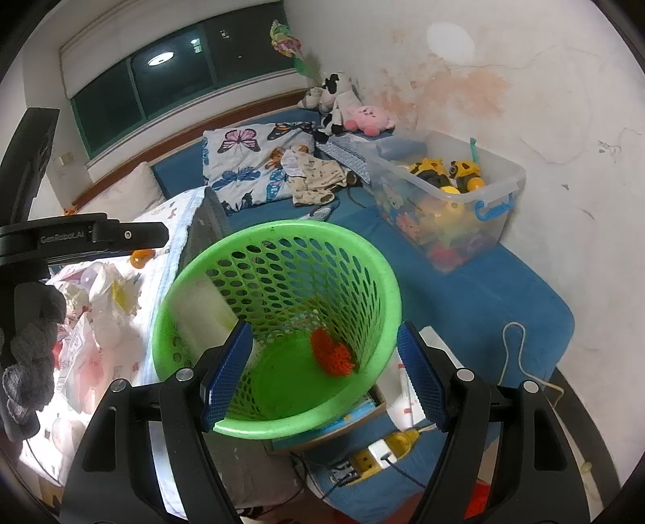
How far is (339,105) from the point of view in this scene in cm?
103.2

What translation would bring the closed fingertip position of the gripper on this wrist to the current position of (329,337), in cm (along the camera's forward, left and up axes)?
(30.8, -0.7, -10.4)

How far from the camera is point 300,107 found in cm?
120.7

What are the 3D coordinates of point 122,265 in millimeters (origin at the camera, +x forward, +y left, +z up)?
(382, 411, -12)

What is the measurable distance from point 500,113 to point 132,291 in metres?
0.91

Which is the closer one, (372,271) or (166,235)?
(166,235)

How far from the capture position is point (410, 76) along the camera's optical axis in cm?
69.7

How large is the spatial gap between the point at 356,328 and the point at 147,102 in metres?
2.32

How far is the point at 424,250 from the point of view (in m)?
0.63

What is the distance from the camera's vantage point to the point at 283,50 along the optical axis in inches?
41.23

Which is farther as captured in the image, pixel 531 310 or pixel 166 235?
pixel 531 310

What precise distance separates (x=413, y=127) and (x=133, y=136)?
2048 mm

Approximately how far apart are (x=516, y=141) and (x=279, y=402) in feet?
2.64

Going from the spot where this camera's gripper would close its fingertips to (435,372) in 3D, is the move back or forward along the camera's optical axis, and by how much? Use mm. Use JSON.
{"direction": "back", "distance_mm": 52}

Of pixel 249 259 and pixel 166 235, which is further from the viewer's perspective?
pixel 249 259

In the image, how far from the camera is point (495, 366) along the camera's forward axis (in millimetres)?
383

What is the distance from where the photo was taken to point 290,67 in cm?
162.2

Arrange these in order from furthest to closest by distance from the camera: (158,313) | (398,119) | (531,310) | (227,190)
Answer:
(227,190)
(398,119)
(531,310)
(158,313)

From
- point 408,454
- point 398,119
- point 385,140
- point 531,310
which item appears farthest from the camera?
point 398,119

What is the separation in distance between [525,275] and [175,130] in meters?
2.27

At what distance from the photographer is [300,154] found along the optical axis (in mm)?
1092

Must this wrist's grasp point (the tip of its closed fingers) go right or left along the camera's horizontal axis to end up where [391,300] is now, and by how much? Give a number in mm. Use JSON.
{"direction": "right", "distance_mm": 59}

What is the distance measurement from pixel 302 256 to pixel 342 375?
208mm

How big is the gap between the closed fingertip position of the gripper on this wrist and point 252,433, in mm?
105

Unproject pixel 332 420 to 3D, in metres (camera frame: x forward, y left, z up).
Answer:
(0.154, -0.006, -0.117)

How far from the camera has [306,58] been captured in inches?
56.02

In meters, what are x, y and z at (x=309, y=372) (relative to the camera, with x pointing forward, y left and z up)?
(0.413, 0.027, -0.201)
